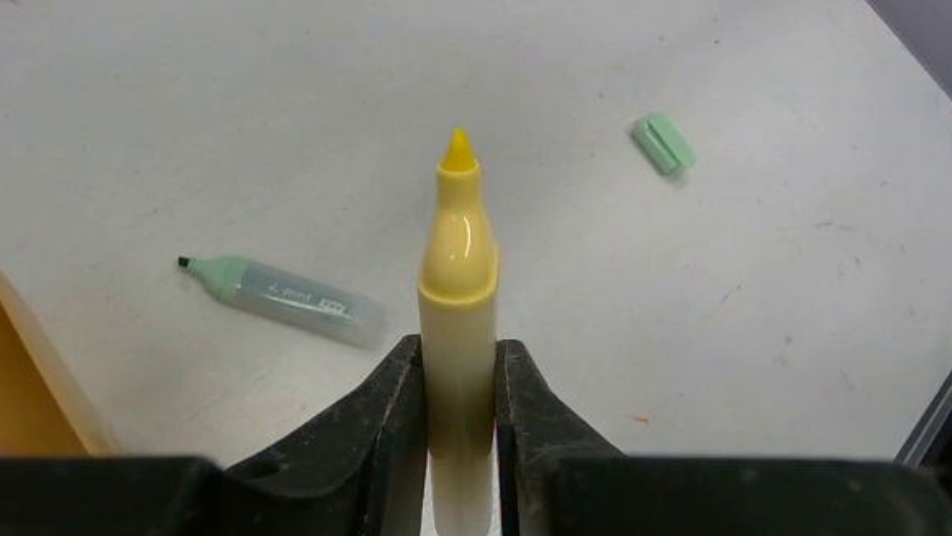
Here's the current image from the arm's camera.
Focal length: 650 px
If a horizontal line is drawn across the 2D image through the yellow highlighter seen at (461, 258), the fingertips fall below it.
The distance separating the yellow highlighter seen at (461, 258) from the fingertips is 1.9 inches.
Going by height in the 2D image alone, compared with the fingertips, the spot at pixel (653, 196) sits higher.
